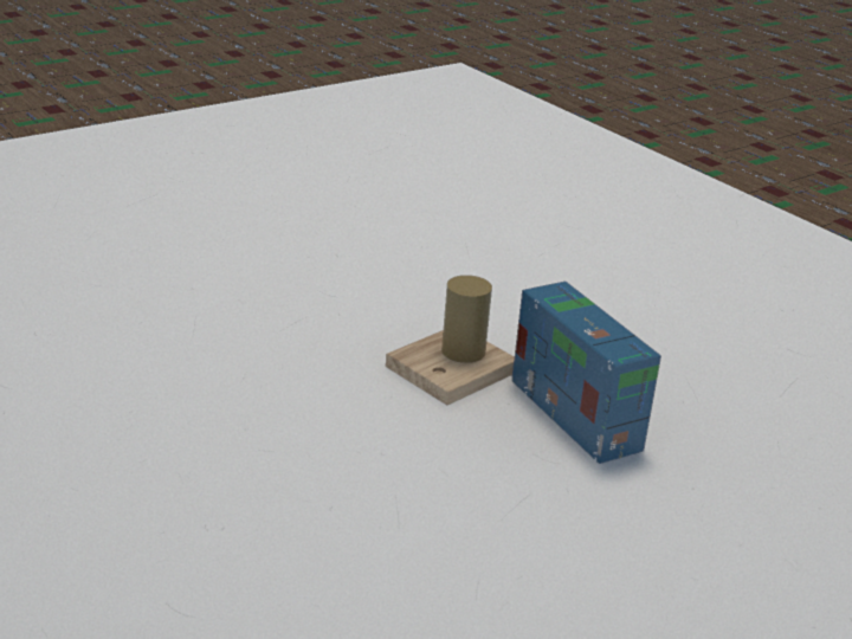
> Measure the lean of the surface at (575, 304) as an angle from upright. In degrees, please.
90 deg
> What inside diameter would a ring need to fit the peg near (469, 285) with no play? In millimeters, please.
30 millimeters
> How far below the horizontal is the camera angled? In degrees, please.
29 deg
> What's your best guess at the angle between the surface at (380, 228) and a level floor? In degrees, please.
0 deg
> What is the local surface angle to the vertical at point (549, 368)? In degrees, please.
0 deg
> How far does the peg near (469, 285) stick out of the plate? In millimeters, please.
50 millimeters
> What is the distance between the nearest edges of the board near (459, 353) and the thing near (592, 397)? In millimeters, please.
6 millimeters
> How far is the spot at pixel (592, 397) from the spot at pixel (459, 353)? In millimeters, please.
112 millimeters
